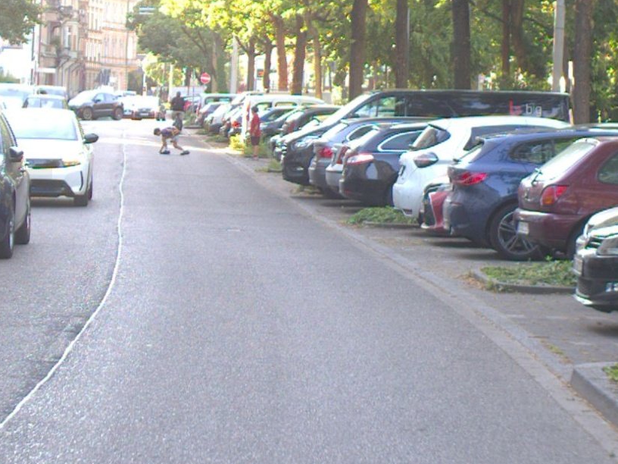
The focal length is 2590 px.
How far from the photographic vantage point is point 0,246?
24543 mm

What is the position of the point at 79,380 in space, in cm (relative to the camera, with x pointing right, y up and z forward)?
(-130, -84, 1475)

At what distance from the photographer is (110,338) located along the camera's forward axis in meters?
17.4

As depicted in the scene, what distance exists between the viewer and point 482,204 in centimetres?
2855

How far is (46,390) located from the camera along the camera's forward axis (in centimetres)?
1425

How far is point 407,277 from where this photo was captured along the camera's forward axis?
2540 centimetres

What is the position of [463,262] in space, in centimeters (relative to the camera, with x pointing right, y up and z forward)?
(167, -33, 2802)

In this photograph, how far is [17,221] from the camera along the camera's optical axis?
80.1 ft

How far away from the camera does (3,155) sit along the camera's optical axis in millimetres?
24500

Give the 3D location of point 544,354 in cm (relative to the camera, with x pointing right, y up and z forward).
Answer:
(156, -81, 1731)

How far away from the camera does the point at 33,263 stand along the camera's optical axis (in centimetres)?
2465

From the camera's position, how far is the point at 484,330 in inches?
758
